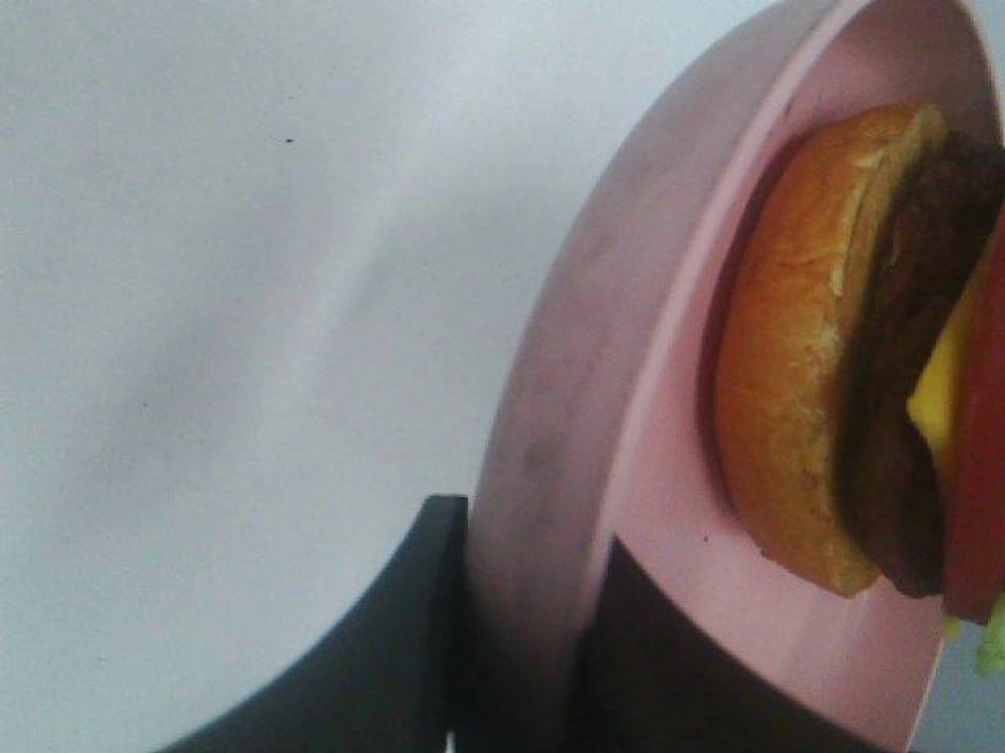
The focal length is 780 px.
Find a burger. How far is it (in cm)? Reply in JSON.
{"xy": [833, 361], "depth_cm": 12.7}
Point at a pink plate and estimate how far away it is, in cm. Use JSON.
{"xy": [566, 425], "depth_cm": 8.1}
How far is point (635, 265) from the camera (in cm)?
8.2
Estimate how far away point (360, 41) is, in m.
0.259
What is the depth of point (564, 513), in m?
0.079
